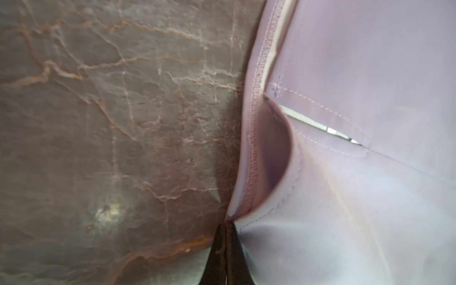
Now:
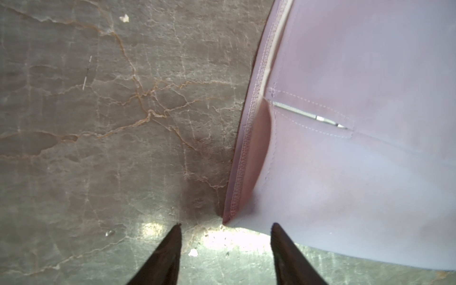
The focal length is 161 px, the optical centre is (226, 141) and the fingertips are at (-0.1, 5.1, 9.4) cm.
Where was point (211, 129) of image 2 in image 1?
[163, 109]
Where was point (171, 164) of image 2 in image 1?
[88, 160]
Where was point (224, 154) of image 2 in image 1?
[180, 151]
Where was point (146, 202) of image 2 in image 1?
[40, 218]
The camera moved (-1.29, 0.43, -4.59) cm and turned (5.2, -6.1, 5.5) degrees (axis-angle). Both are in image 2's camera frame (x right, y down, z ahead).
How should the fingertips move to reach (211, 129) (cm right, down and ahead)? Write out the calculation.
Match in image 1: (163, 109)
Lens distortion: small
Without the rotation = (163, 109) rotated by (-5.2, 6.1, -5.5) degrees = (181, 130)
Disparity in x = 181 − 211 = -30 px
Pixels from centre = 181 − 226 = -45 px
Depth = (focal length × move right − pixels from centre × move ahead) ÷ disparity = (161 × (-1.29) − (-45) × (-4.59)) ÷ (-30) = (-207.69 − 206.55) ÷ (-30) = -414.24 ÷ (-30) = 13.8 cm
Right of the camera ≈ -1.2 cm
Down from the camera ≈ -0.9 cm
From the fingertips = (right, down, depth) − fingertips = (-1.2, -0.9, 13.8) − (-0.1, 5.1, 9.4) = (-1.1, -6.0, 4.4) cm
Between the fingers? no
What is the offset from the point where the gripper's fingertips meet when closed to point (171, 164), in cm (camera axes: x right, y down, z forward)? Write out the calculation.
Match in image 1: (88, 160)
Lens distortion: small
Without the rotation = (88, 160) rotated by (-5.2, 6.1, -5.5) degrees = (116, 185)
Disparity in x = 116 − 171 = -55 px
Pixels from centre = 116 − 226 = -110 px
Depth = (focal length × move right − pixels from centre × move ahead) ÷ disparity = (161 × (-1.29) − (-110) × (-4.59)) ÷ (-55) = (-207.69 − 504.9) ÷ (-55) = -712.59 ÷ (-55) = 13.0 cm
Right of the camera = (x − centre x) × depth ÷ focal length = (171 − 226) × 13.0 ÷ 161 = -4.4 cm
Down from the camera = (y − centre y) × depth ÷ focal length = (164 − 141) × 13.0 ÷ 161 = 1.9 cm
From the fingertips = (right, down, depth) − fingertips = (-4.4, 1.9, 13.0) − (-0.1, 5.1, 9.4) = (-4.3, -3.2, 3.6) cm
Between the fingers? no
